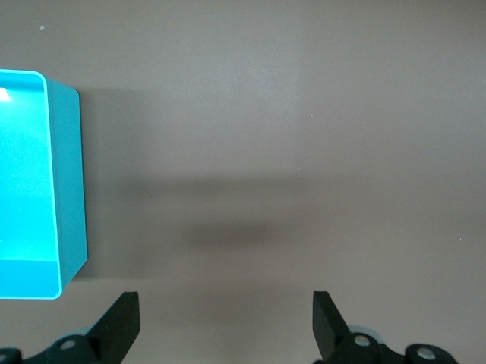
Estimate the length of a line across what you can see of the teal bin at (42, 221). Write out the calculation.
True size ≈ 31.8 cm
Edge pixels: (43, 76), (43, 298)
Size in pixels = 298 − 76 = 222 px
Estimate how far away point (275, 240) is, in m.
0.533
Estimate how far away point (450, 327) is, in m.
0.593
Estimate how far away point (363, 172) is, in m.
0.514
